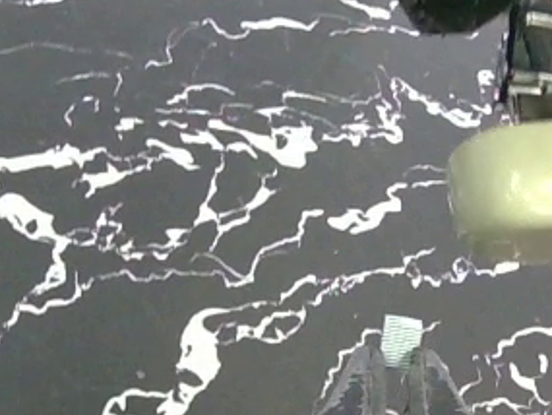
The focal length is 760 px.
The point at (233, 84) appears at a camera distance of 405 mm.
The point at (529, 286) appears at a camera distance of 386 mm.
The point at (20, 119) appears at a camera distance of 328 mm.
